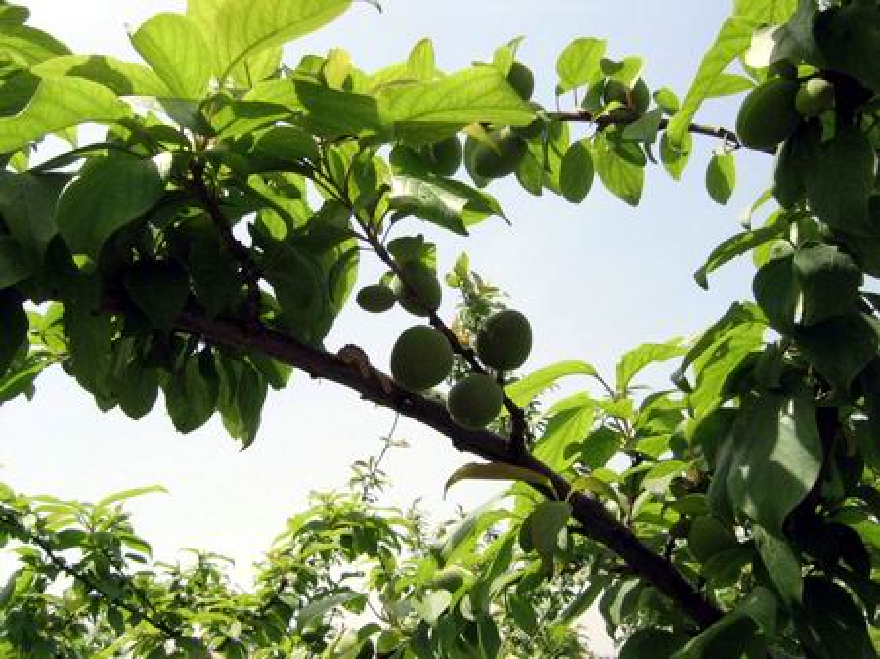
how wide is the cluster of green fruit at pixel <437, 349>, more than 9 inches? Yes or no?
no
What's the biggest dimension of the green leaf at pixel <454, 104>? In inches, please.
I'd put the green leaf at pixel <454, 104> at 3 inches.
